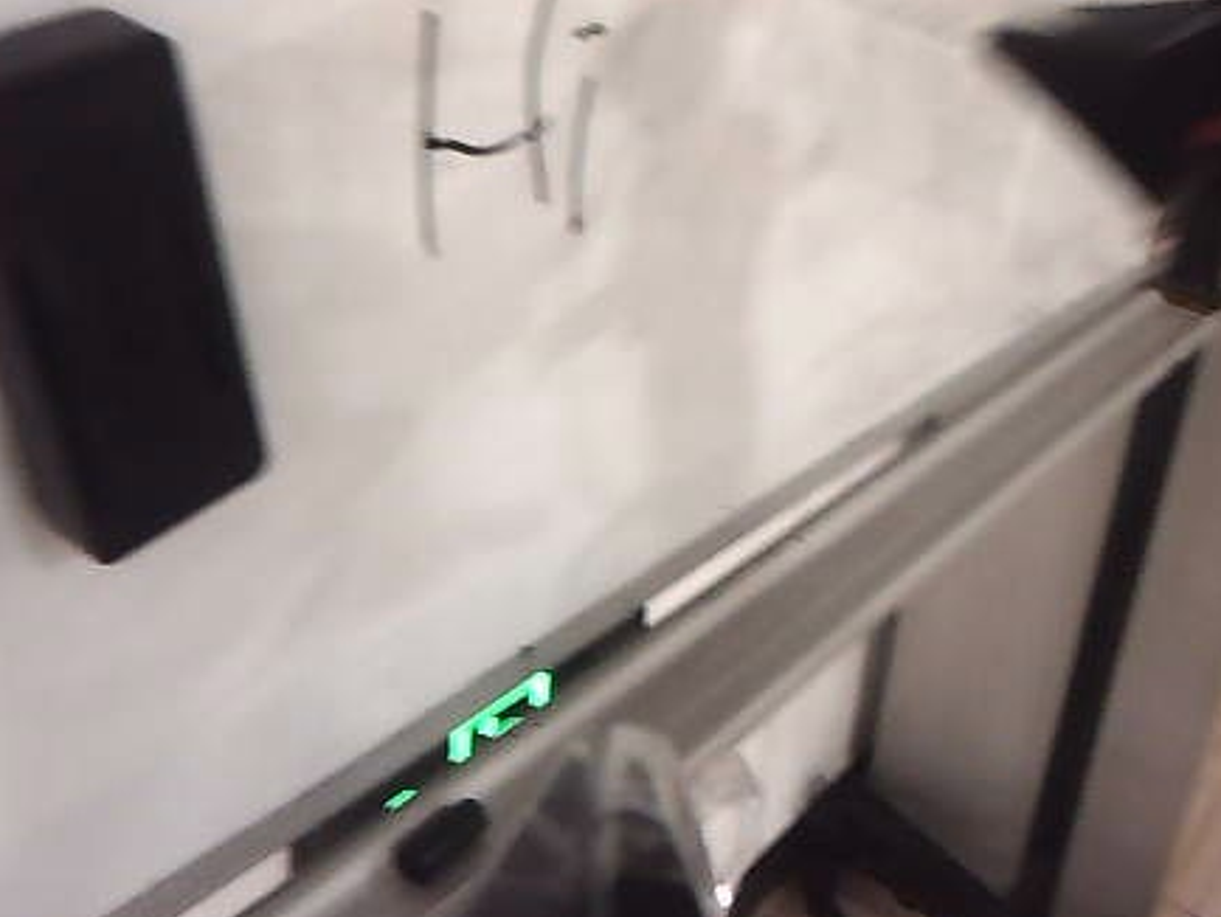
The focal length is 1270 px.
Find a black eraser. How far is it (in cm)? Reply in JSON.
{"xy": [74, 271], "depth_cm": 27.6}
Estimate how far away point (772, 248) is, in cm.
56.0
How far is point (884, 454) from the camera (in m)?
0.74
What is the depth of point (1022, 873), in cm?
156.3
